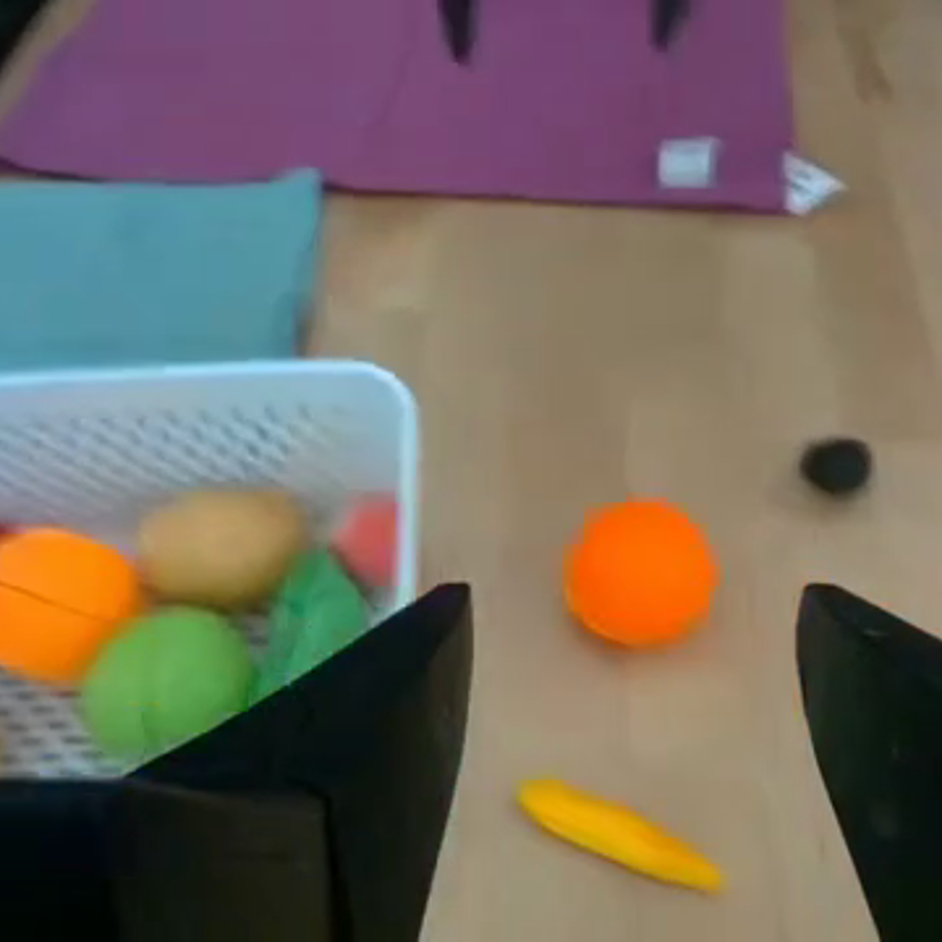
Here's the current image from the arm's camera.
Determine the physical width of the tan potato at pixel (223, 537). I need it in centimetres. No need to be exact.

About 5 cm across.

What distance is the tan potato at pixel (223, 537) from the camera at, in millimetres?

Roughly 288 mm.

